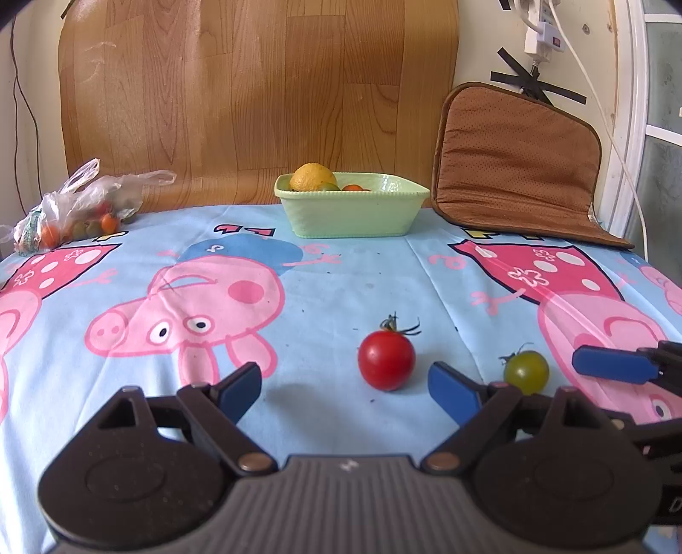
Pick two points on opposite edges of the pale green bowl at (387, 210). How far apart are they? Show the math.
Physical size ≈ 14.7 cm
Edges: (283, 206), (422, 203)
Size in pixels = √((422 - 283)² + (206 - 203)²) = 139 px
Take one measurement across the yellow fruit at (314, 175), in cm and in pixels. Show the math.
Physical size ≈ 5.4 cm
Edges: (289, 183), (330, 171)
Size in pixels = √((330 - 289)² + (183 - 171)²) = 43 px
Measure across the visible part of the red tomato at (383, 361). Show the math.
Physical size ≈ 3.1 cm
Edges: (371, 385), (400, 331)
Size in pixels = √((400 - 371)² + (385 - 331)²) = 61 px
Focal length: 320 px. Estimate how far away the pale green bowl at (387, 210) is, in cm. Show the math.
Distance = focal length · physical size / size in pixels = 320 · 14.7 / 139 = 33.8 cm
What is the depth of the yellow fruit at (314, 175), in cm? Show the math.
Distance = focal length · physical size / size in pixels = 320 · 5.4 / 43 = 40.2 cm
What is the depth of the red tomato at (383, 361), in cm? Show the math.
Distance = focal length · physical size / size in pixels = 320 · 3.1 / 61 = 16.3 cm
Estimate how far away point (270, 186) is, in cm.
49.3
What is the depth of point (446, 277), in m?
0.264
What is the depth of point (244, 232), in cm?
34.5
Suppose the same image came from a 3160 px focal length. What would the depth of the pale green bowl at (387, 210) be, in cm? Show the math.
Distance = focal length · physical size / size in pixels = 3160 · 14.7 / 139 = 334.2 cm
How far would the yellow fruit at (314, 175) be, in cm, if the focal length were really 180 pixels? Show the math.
Distance = focal length · physical size / size in pixels = 180 · 5.4 / 43 = 22.6 cm
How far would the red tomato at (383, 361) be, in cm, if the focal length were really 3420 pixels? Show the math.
Distance = focal length · physical size / size in pixels = 3420 · 3.1 / 61 = 173.8 cm
